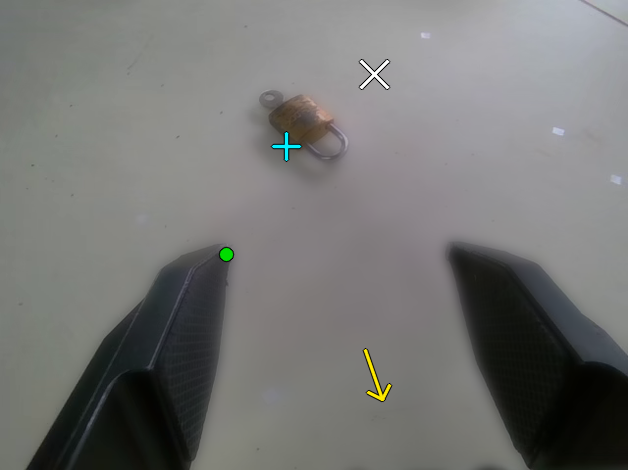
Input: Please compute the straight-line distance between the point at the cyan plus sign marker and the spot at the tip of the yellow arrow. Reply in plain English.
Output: I get 11.4 cm.
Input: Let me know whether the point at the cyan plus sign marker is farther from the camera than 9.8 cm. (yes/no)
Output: Yes.
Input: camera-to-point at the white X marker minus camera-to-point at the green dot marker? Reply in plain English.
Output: 9.9 cm, approximately.
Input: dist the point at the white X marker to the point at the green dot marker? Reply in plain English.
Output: Around 14.4 cm.
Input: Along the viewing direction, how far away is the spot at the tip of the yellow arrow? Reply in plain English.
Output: The depth is 11.5 cm.
